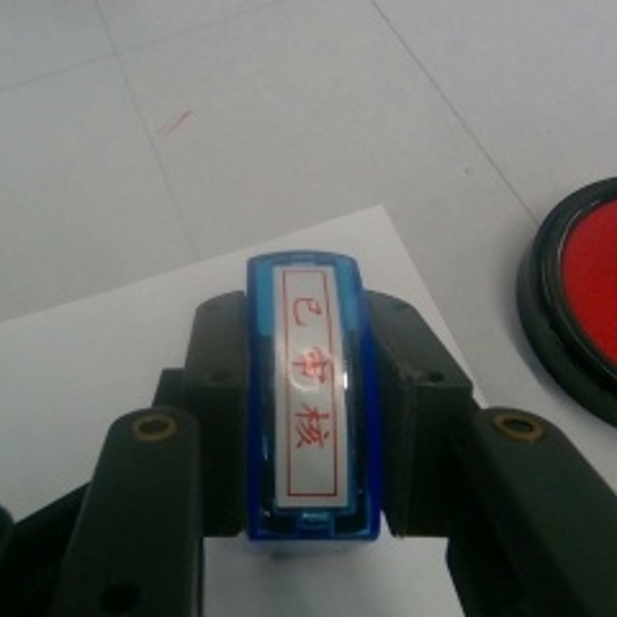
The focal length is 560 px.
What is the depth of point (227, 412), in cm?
7.4
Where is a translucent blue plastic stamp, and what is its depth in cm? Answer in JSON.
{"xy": [314, 438], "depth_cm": 8.0}
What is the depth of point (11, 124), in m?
0.185
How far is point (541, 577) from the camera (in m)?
0.048
